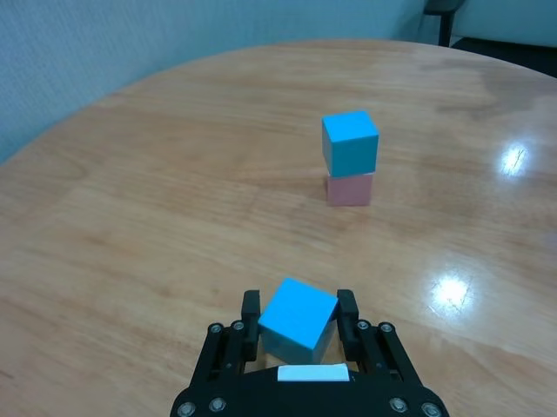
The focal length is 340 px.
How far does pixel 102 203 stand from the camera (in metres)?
0.286

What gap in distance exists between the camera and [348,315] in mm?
159

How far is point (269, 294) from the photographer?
0.210 m

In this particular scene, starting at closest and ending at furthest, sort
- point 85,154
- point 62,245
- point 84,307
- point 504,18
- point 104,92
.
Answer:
point 84,307 → point 62,245 → point 85,154 → point 104,92 → point 504,18

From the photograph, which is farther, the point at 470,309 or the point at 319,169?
the point at 319,169

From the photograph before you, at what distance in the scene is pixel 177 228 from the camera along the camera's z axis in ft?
0.842

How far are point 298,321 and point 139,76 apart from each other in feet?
1.398

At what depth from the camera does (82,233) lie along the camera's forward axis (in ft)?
0.868

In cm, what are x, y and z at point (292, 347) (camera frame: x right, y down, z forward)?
(0.9, 6.3, 15.8)

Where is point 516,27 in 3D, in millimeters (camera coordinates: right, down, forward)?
(758, -580, 1062)

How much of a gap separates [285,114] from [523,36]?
3.771ft

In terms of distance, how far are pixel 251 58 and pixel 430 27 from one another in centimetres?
104.8

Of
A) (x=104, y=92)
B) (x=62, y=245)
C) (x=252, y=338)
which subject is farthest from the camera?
(x=104, y=92)

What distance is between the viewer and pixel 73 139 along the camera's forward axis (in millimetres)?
365

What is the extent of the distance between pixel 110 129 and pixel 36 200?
11.2cm

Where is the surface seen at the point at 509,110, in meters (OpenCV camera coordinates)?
(0.216, -0.093, 0.311)

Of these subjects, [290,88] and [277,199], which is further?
[290,88]

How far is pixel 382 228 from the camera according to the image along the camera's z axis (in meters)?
0.234

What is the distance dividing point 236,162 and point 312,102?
0.389 ft

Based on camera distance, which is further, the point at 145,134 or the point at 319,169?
the point at 145,134

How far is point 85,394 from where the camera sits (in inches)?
7.08

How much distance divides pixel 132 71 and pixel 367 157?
36.8 cm

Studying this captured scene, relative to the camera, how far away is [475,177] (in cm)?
25.8
